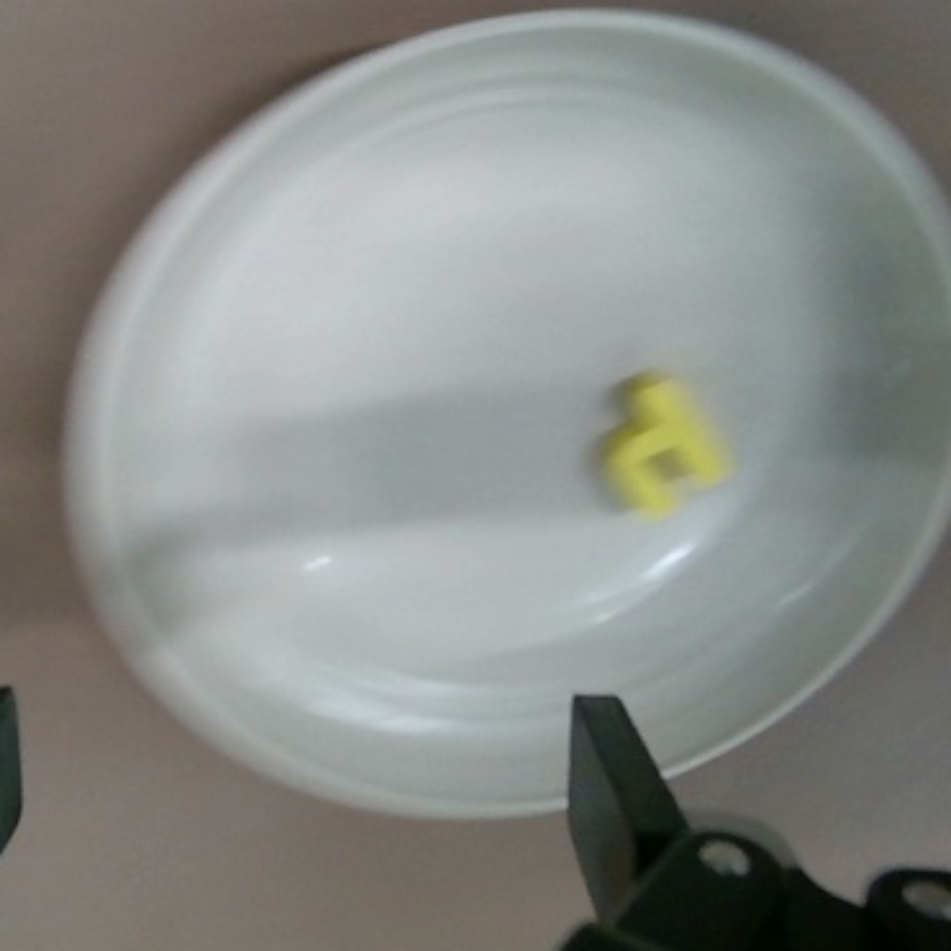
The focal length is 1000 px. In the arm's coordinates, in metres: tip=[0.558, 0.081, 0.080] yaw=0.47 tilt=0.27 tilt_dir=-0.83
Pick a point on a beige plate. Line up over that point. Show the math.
Beige plate: pixel (311, 511)
Spot straight below the gripper: (293, 488)
Gap right in the image: about 0.004 m
Gap up in the image: about -0.008 m
Image right, in the arm's axes = (cos(yaw), sin(yaw)) = (cos(0.47), sin(0.47)) = (0.892, 0.453)
Image up, in the arm's axes = (-sin(yaw), cos(yaw)) = (-0.453, 0.892)
Move = gap right * image right + gap up * image up = 0.004 * (0.892, 0.453) + (-0.008) * (-0.453, 0.892) = (0.007, -0.005) m
Target = tip + move = (0.558, 0.081) + (0.007, -0.005) = (0.565, 0.076) m
Length of the move = sqrt(0.007^2 + (-0.005)^2) = 0.009 m
Already lined up (within 0.02 m)? 0.009 < 0.02, so yes
